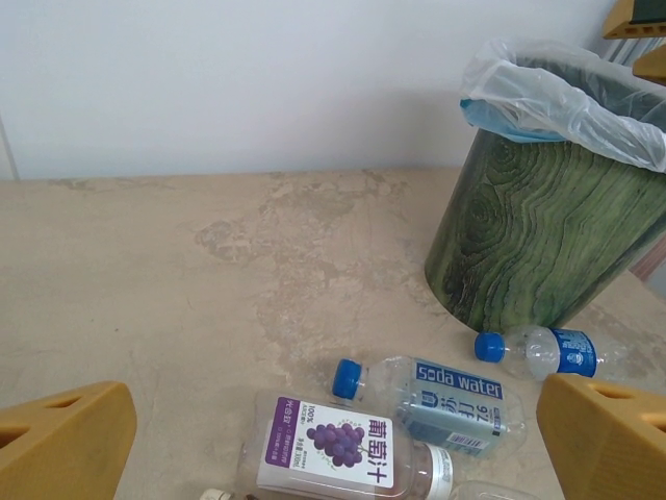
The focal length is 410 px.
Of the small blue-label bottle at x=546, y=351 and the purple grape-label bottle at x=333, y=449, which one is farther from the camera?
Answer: The small blue-label bottle sits farther back.
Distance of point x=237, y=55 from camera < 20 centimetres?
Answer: No.
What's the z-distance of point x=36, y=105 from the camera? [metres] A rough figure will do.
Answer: 0.48 metres from the camera.
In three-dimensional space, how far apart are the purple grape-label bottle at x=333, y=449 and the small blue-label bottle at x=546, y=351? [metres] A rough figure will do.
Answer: Around 0.25 metres, point to point.
